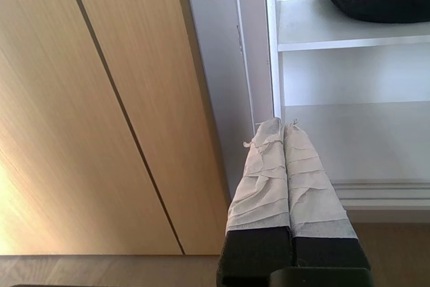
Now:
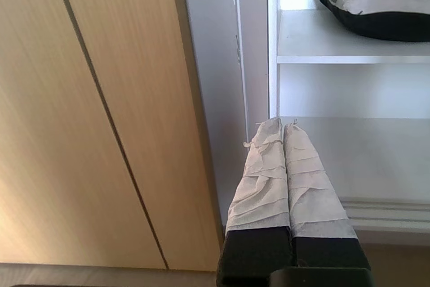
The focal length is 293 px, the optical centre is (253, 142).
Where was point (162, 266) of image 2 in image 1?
[179, 252]
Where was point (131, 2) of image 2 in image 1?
[138, 0]
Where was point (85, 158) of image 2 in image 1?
[102, 150]
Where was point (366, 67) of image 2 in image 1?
[367, 50]
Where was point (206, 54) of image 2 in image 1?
[210, 46]
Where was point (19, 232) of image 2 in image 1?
[44, 224]
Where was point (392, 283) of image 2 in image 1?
[401, 259]
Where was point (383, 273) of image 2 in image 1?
[391, 250]
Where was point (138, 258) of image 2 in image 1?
[156, 245]
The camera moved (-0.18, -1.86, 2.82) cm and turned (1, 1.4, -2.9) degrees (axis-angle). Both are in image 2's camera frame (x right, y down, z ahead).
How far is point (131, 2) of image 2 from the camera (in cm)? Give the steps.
In image 1: (138, 0)
Lens distortion: small
Corrected for the turn = (138, 0) rotated by (-1, -1.4, 2.9) degrees = (138, -1)
Shift in x = 138 - 131 = 7 px, too small to triangulate
Estimated depth ≈ 38.1 cm
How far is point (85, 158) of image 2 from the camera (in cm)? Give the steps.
In image 1: (102, 150)
Lens distortion: small
Corrected for the turn = (102, 150) rotated by (-1, -1.4, 2.9) degrees = (92, 147)
Shift in y = 147 - 158 = -11 px
Pixels from centre = 147 - 142 = 5 px
Depth = (focal length × move down - pixels from centre × move ahead) / shift = (293 × (-1.86) - 5 × 2.82) / (-11) = (-544.98 - 14.1) / (-11) = -559.08 / (-11) = 50.8 cm
